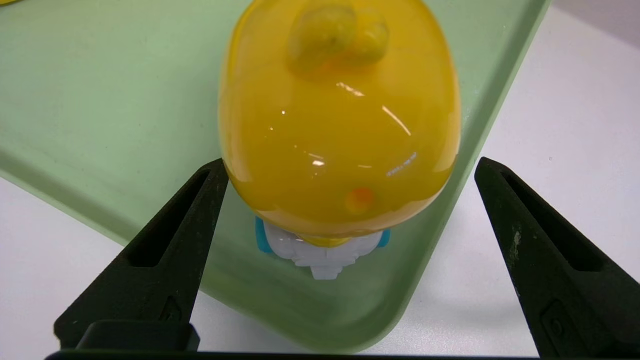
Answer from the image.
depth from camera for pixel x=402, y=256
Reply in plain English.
From the lens, pixel x=402, y=256 is about 15.9 centimetres away.

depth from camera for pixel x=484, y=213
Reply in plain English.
From the lens, pixel x=484, y=213 is about 16.7 centimetres away.

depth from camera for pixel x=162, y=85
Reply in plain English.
From the lens, pixel x=162, y=85 is about 16.7 centimetres away.

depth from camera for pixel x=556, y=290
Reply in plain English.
From the lens, pixel x=556, y=290 is about 7.3 centimetres away.

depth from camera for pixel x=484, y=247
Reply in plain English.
From the lens, pixel x=484, y=247 is about 16.4 centimetres away.

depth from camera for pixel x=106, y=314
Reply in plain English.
From the lens, pixel x=106, y=314 is about 6.1 centimetres away.

